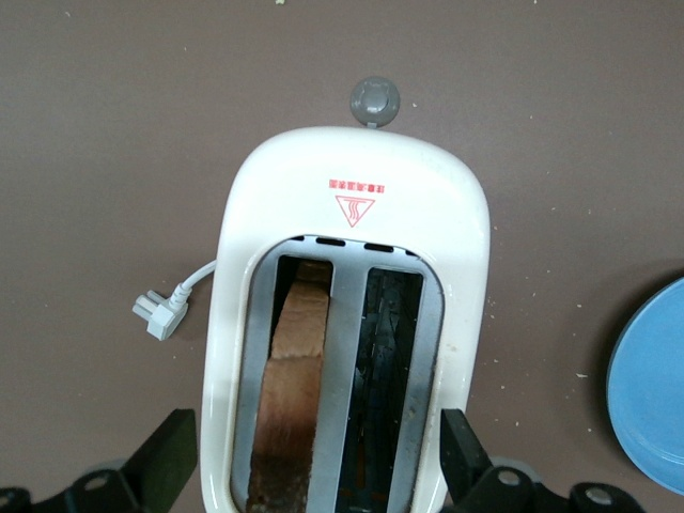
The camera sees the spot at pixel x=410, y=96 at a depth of 0.33 m.
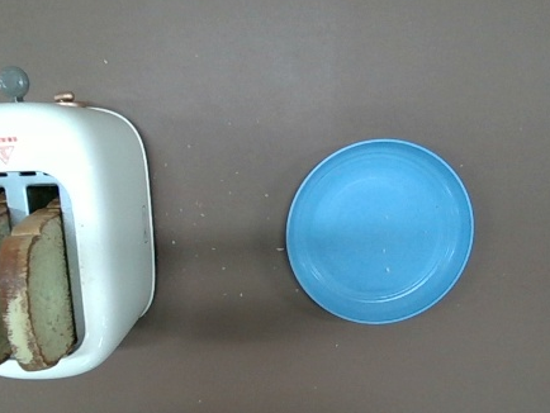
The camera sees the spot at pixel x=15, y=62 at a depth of 0.51 m.
